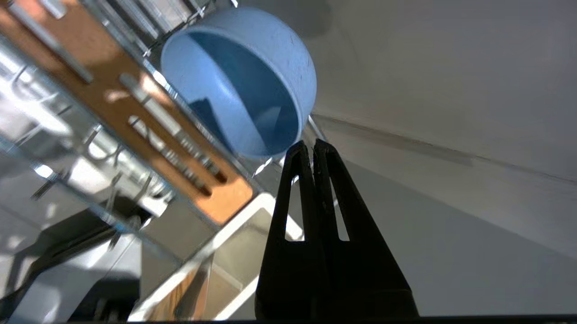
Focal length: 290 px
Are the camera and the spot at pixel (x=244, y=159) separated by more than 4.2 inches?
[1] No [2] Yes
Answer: 2
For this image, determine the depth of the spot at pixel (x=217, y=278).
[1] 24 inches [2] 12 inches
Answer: 2
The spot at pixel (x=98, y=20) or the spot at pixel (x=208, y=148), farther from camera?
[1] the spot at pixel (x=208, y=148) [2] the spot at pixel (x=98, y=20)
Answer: 1
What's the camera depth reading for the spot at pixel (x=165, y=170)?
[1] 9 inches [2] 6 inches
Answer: 1
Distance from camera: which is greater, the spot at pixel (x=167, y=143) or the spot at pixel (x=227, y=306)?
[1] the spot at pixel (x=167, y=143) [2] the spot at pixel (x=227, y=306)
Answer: 2
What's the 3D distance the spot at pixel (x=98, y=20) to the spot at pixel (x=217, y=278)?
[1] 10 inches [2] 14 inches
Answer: 1
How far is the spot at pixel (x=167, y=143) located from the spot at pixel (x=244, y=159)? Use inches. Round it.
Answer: 3 inches.
